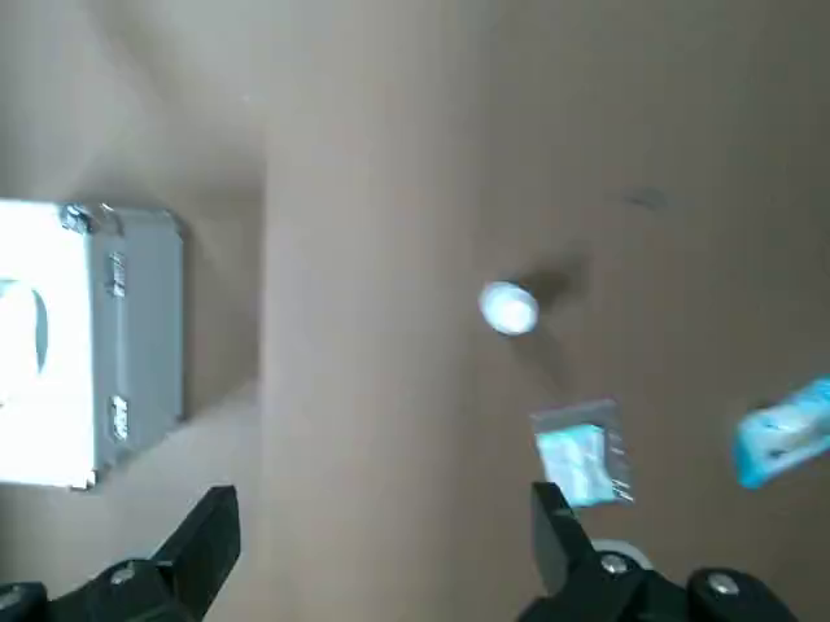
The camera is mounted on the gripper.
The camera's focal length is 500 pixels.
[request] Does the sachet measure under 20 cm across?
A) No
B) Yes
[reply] B)
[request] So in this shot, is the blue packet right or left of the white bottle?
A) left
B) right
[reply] B)
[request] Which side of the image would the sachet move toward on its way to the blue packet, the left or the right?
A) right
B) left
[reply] A)
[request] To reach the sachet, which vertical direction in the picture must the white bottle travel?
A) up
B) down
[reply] B)
